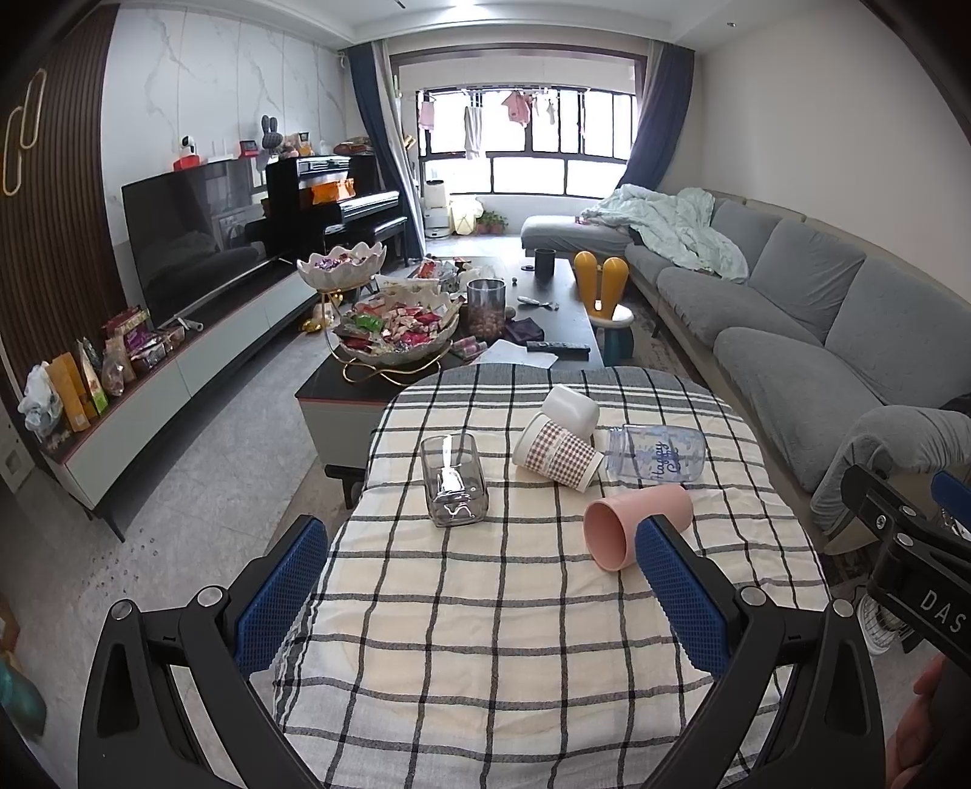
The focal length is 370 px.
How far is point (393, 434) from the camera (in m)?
0.515
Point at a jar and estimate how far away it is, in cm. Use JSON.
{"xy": [487, 294], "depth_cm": 87.8}
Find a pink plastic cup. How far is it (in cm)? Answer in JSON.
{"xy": [612, 541], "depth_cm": 34.6}
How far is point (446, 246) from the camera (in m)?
3.661
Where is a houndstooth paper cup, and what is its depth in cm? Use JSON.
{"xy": [547, 448], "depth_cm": 41.2}
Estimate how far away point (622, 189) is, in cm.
249.4
